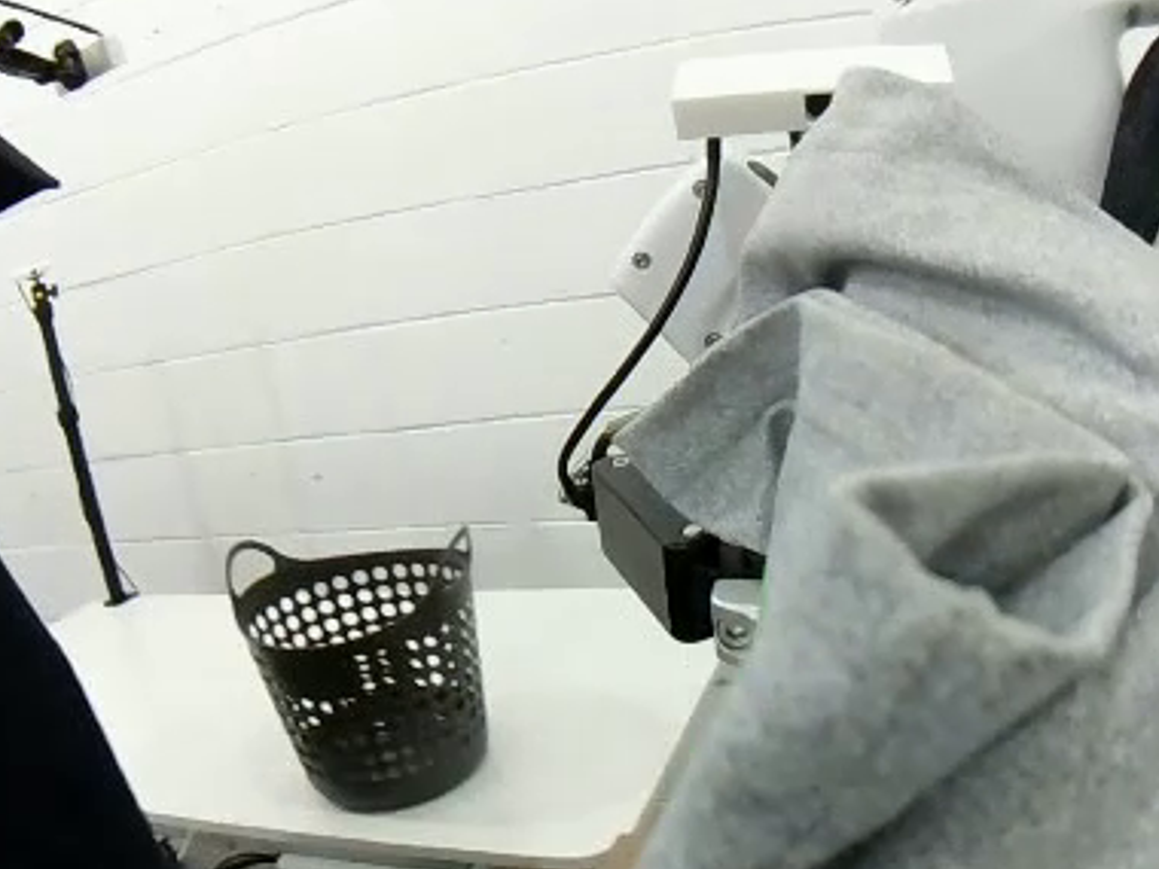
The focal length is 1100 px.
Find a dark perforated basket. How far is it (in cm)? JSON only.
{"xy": [391, 675], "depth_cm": 97.5}
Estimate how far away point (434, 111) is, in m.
1.677
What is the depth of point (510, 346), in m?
1.779
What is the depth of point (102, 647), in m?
1.550
